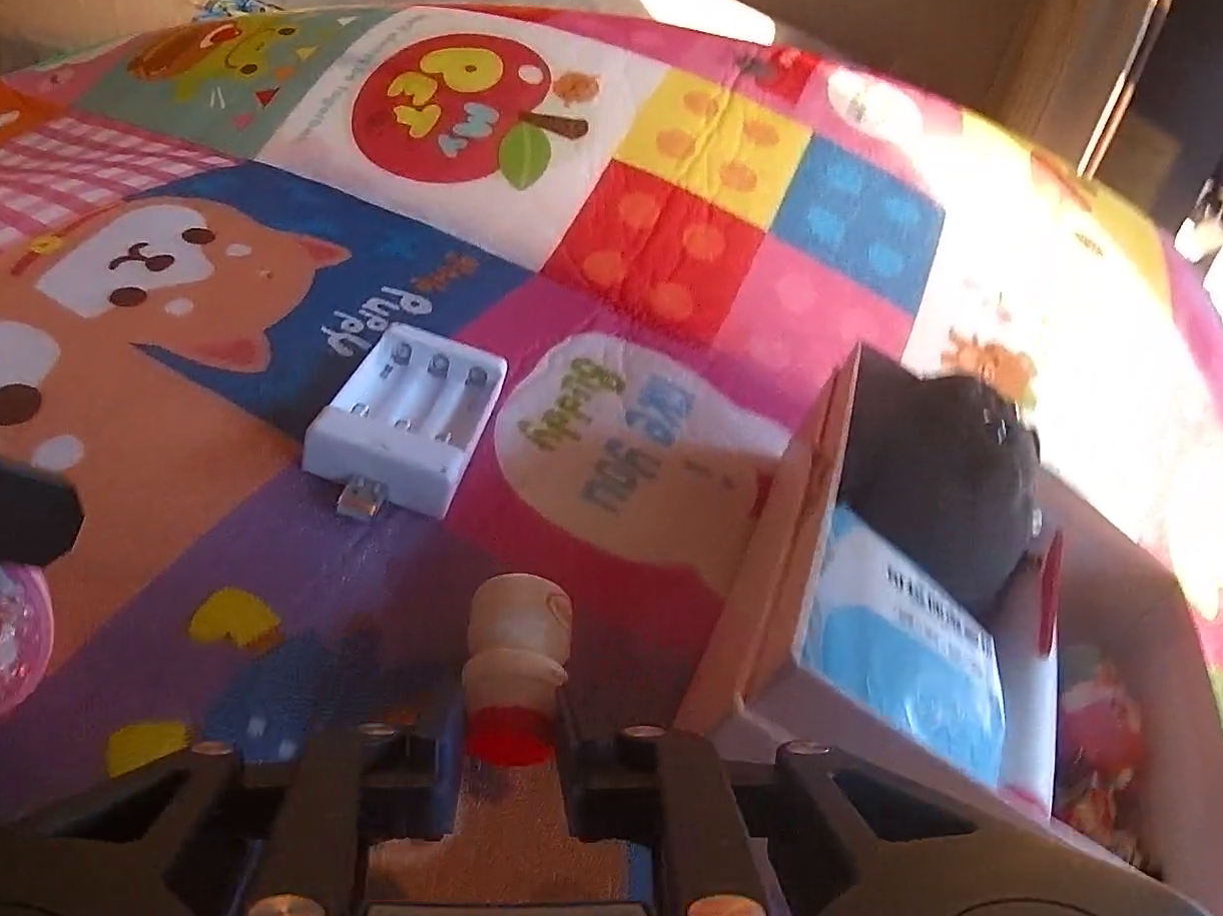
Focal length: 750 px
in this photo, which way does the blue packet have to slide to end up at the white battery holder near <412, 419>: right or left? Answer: left
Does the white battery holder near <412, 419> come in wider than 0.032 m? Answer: yes
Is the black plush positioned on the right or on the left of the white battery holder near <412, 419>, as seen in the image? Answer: right
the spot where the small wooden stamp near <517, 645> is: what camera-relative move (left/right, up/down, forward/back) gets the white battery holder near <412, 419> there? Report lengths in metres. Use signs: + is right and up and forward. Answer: (0.034, -0.058, -0.108)
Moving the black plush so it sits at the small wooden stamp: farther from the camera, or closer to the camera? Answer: closer
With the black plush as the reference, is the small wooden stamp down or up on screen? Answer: down
